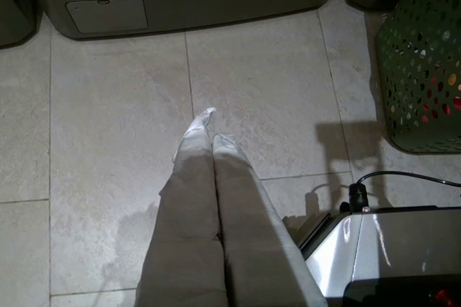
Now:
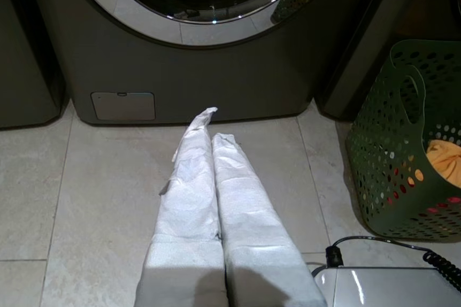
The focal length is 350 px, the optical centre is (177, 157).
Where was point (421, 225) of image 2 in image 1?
[458, 144]
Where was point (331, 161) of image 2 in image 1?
[356, 64]
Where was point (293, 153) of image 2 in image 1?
[312, 57]
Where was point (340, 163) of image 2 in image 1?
[367, 67]
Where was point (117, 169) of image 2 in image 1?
[110, 92]
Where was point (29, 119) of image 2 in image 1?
out of view
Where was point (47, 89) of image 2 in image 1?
[12, 1]
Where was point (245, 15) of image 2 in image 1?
out of view
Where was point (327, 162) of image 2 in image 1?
[351, 66]
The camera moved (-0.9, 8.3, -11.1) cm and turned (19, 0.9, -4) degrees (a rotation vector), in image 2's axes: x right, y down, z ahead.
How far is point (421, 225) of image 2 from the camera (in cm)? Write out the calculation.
Match in image 1: (458, 144)
Lens distortion: too large to triangulate
Depth by eye ≈ 75.0 cm
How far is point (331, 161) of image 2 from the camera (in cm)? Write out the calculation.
Match in image 1: (356, 64)
Lens distortion: small
With the camera's turn undone = (356, 64) rotated by (-19, -0.9, 4) degrees = (347, 194)
Disparity in y = 194 − 161 = 33 px
Pixels from centre = 194 − 157 = 37 px
Depth = (focal length × move down − pixels from centre × move ahead) / disparity = (350 × 8.3 − 37 × (-11.1)) / 33 = (2905 − (-410.7)) / 33 = 3315.7 / 33 = 100.5 cm
